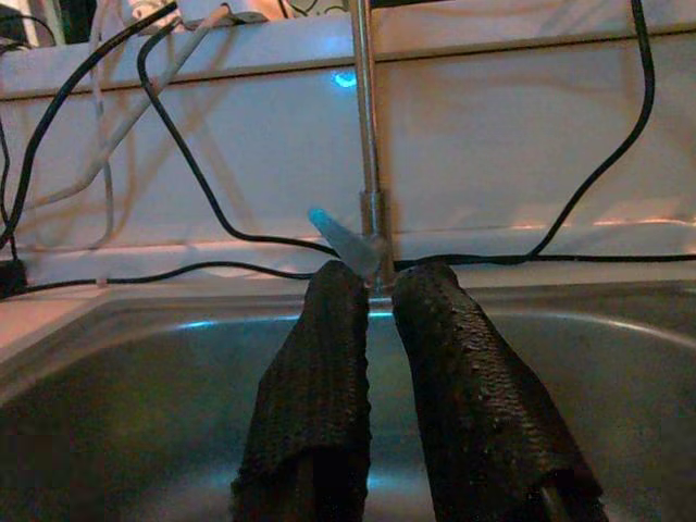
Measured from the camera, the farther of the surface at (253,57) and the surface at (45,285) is the surface at (45,285).
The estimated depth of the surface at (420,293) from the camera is 8.6 cm.
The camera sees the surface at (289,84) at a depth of 39.3 cm.
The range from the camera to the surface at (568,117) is 37.7 cm.
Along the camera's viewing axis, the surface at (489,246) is 40.8 cm out.
